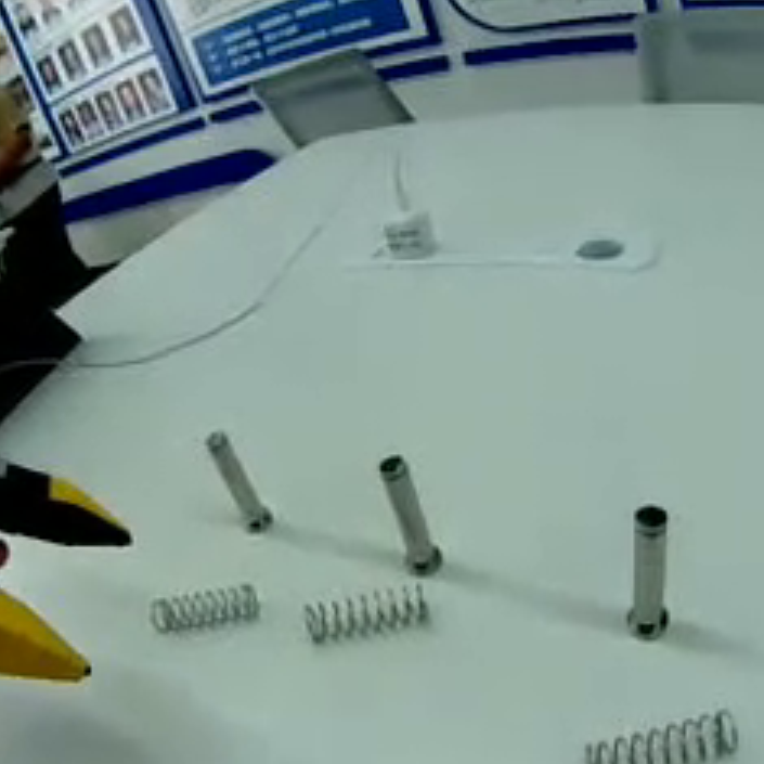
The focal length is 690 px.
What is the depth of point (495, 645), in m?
0.26
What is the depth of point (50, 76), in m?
2.96
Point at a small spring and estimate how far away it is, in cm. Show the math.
Location: (372, 612)
Opposite edges: (306, 626), (424, 603)
Size in pixels = √((424 - 306)² + (626 - 603)²) = 120 px
Actual size ≈ 5.2 cm
Distance = focal length · actual size / size in pixels = 690 · 5.2 / 120 = 29.9 cm
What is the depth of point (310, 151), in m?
1.16
